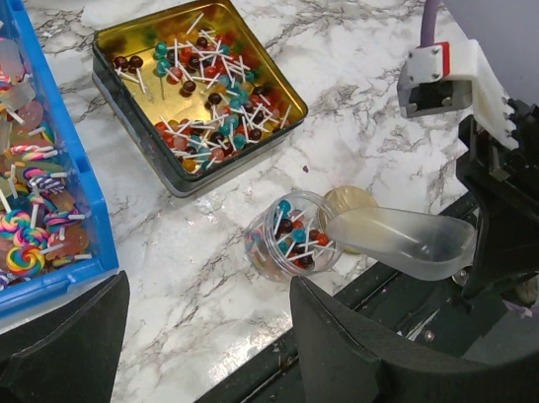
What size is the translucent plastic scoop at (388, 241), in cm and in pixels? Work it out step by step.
Physical size ≈ 12.0 cm
Endpoints: (326, 232), (473, 254)
Size in pixels = sqrt((473 - 326)^2 + (254 - 232)^2) = 149 px
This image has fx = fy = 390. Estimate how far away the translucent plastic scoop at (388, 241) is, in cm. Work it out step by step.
Distance from the camera = focal length * physical size / size in pixels = 390 * 12.0 / 149 = 31.4 cm
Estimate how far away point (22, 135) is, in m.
0.30
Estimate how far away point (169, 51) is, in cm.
43.4
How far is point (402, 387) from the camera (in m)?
0.06
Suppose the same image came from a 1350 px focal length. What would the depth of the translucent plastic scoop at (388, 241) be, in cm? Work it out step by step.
Distance from the camera = focal length * physical size / size in pixels = 1350 * 12.0 / 149 = 108.7 cm
